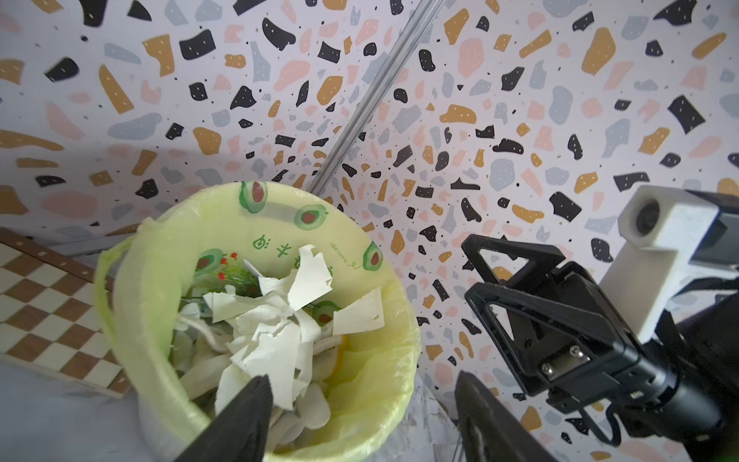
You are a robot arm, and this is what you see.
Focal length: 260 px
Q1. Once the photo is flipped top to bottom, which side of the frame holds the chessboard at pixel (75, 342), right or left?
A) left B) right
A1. A

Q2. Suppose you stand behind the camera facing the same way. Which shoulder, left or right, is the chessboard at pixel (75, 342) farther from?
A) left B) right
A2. B

